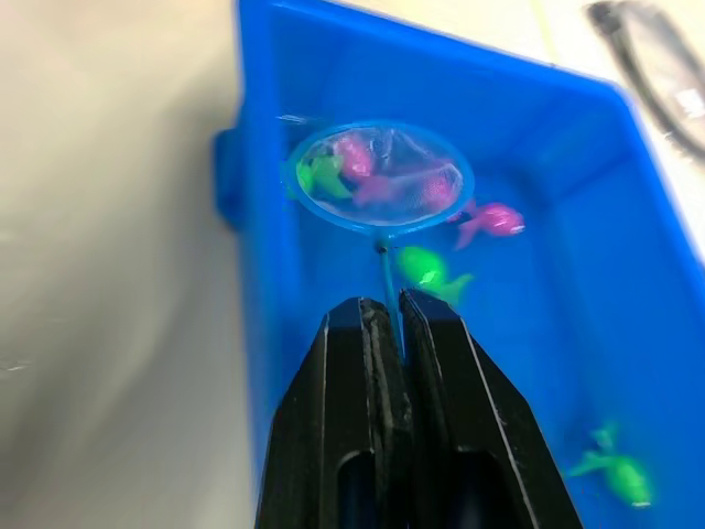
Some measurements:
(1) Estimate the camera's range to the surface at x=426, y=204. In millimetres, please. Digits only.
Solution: 168
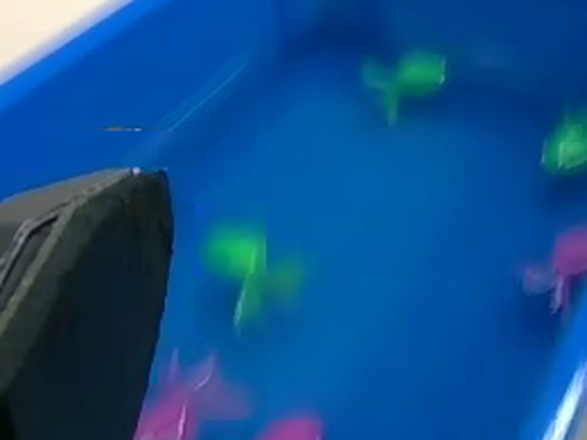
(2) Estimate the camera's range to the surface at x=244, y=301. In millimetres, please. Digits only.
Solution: 275
